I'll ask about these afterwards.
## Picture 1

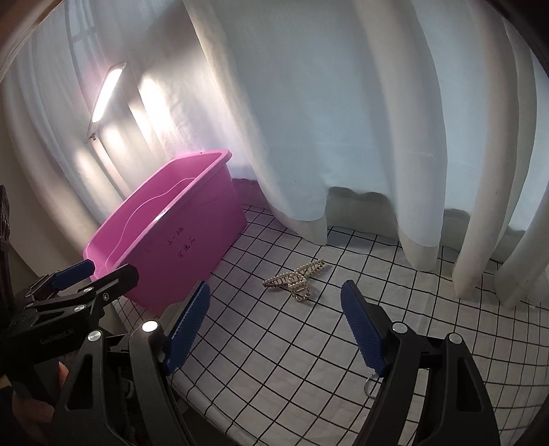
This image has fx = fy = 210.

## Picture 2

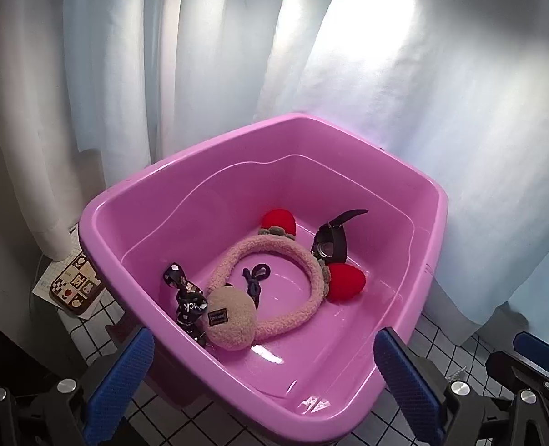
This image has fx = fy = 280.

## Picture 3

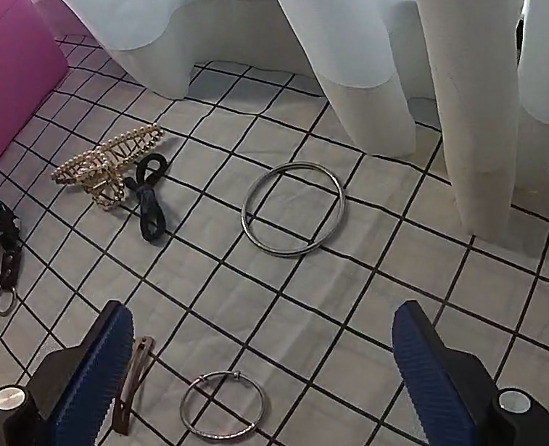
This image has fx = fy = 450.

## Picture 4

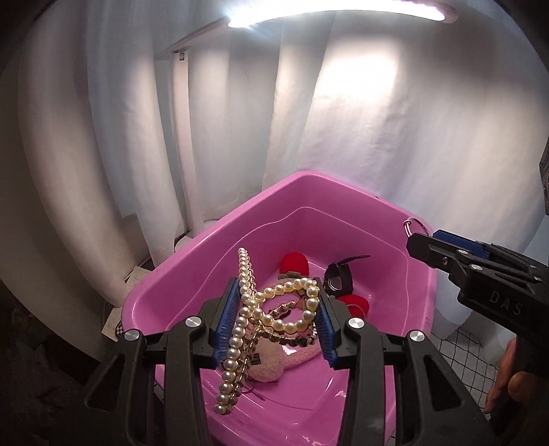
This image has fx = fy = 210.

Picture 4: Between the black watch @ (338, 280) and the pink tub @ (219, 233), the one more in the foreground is the pink tub.
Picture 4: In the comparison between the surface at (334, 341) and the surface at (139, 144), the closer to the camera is the surface at (334, 341).
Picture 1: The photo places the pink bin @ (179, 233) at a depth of 13 inches.
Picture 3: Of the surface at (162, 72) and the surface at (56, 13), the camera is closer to the surface at (162, 72).
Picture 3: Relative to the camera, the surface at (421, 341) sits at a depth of 4 inches.
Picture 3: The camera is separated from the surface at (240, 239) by 12 inches.
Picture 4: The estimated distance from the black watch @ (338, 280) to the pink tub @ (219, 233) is 10 inches.
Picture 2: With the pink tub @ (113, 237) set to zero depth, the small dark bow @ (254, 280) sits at 6 inches.
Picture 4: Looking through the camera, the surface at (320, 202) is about 14 inches away.
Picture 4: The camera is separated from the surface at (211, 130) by 13 inches.
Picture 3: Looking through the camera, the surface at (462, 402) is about 3 inches away.
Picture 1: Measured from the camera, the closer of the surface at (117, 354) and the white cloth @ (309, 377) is the surface at (117, 354).
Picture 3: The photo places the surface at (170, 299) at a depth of 12 inches.
